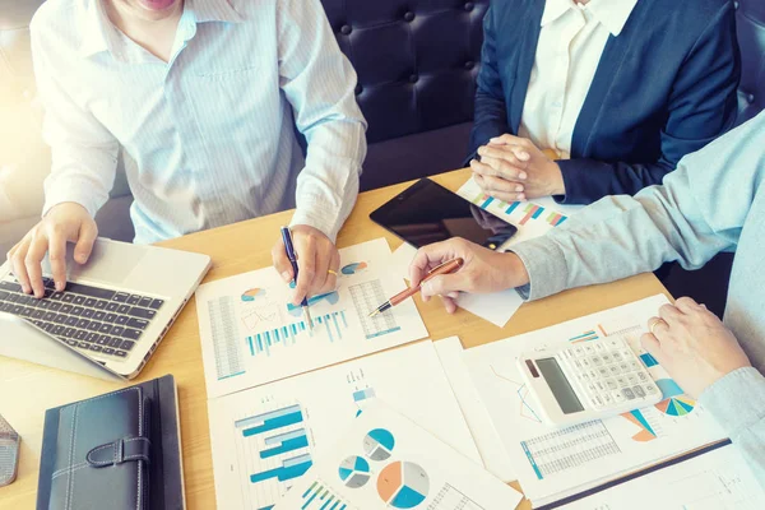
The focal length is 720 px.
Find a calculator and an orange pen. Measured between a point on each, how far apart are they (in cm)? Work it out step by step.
Calculator: at (588, 380), depth: about 83.8 cm
Orange pen: at (415, 290), depth: about 95.1 cm
Difference in the image plane: about 21.9 cm
Depth difference = 95.1 - 83.8 = 11.3 cm
Straight-line distance = sqrt(difference in the image plane^2 + depth difference^2) = sqrt(21.9^2 + 11.3^2) = 24.6 cm
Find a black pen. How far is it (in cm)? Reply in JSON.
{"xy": [295, 270], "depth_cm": 98.5}
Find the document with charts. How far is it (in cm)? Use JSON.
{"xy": [593, 439], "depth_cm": 80.7}
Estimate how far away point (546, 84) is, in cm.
122.5
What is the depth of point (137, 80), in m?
1.125
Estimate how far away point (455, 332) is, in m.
0.919
